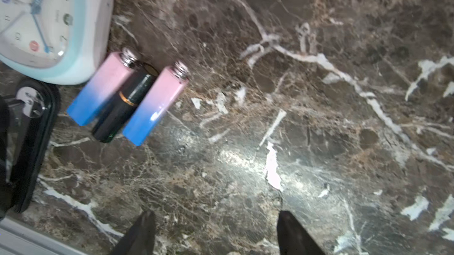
With a barrier placed midway between the pale clock at (34, 5) and the dark tube at (124, 108), which side of it in the image, right or left, would the arm reach to grab the dark tube at (124, 108)? Return JSON. Answer: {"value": "right"}
From the camera's view, is the claim 'the pale clock at (34, 5) is not right of the dark tube at (124, 108)' mistaken? Return JSON. Answer: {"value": "no"}
